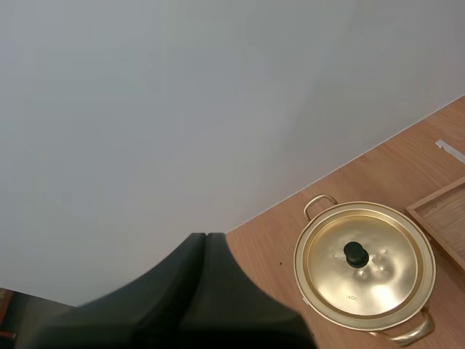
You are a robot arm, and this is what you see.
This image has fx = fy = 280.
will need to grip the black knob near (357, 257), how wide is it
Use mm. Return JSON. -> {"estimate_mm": 24}
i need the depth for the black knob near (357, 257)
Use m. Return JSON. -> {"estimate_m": 0.342}
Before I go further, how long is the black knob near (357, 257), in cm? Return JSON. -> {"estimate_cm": 3.4}
